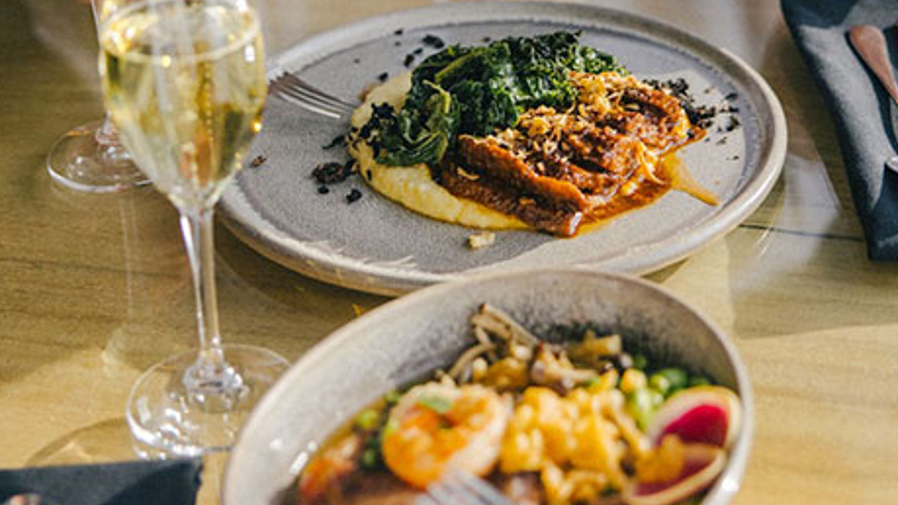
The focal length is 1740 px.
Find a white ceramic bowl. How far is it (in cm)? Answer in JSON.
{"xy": [407, 361], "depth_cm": 68.4}
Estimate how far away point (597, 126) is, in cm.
84.8
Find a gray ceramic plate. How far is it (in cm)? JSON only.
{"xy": [443, 247], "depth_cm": 79.3}
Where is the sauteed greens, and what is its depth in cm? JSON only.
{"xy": [480, 92], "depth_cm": 84.5}
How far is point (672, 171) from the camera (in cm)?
83.0
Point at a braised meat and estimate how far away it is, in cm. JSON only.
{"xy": [574, 155], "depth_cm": 83.6}
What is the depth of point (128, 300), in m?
0.783
